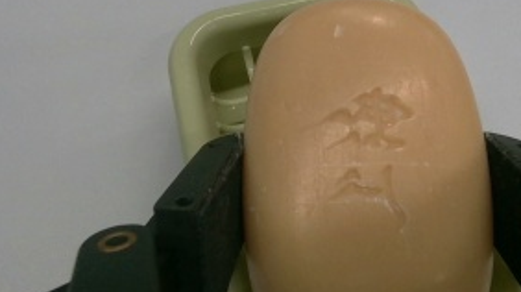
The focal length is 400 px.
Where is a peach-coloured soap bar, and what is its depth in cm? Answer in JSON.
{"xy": [368, 226], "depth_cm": 7.4}
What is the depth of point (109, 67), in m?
0.158
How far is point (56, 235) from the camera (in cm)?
13.3
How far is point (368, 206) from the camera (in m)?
0.075
